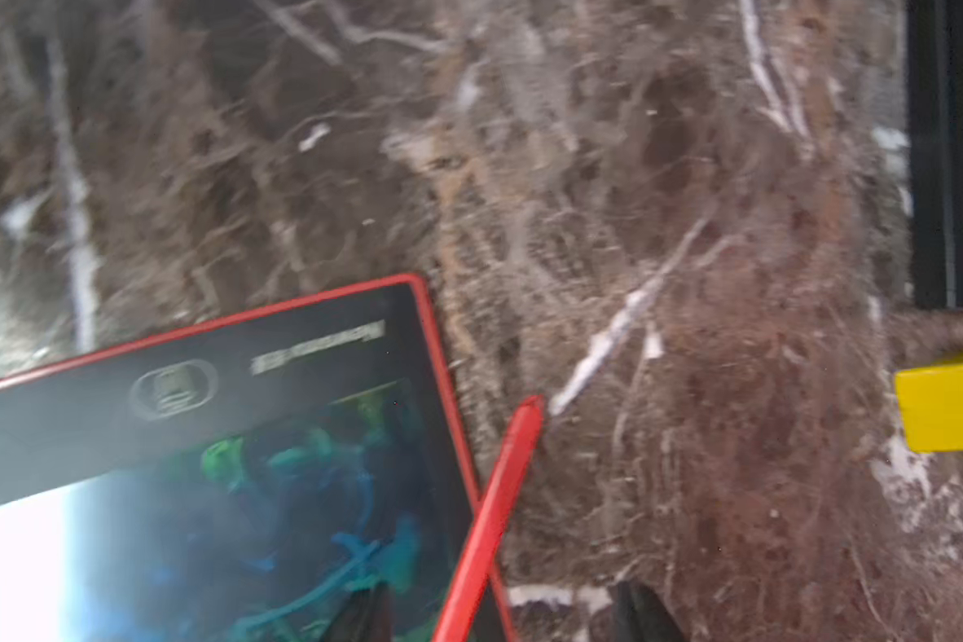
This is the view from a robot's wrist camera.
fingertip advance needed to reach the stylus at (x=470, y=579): 5.1 centimeters.
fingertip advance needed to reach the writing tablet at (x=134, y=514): 4.4 centimeters.
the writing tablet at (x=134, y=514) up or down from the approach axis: Down.
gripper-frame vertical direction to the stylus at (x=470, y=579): Down.
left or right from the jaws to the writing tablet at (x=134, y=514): Left.
